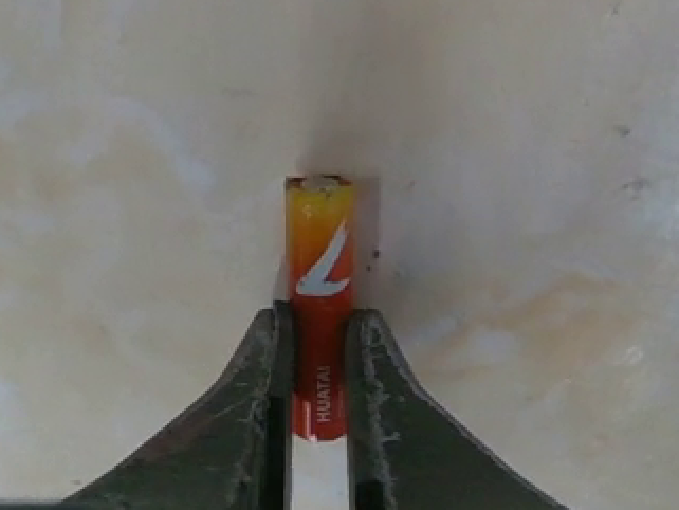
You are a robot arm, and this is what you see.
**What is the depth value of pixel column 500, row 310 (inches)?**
Somewhere near 5.8 in.

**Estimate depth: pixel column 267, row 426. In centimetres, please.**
Somewhere near 9.9 cm.

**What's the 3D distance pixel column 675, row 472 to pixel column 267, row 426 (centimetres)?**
Roughly 8.6 cm in a straight line.

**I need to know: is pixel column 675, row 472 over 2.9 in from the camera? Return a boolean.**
True

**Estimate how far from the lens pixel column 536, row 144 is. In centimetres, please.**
The depth is 13.6 cm.

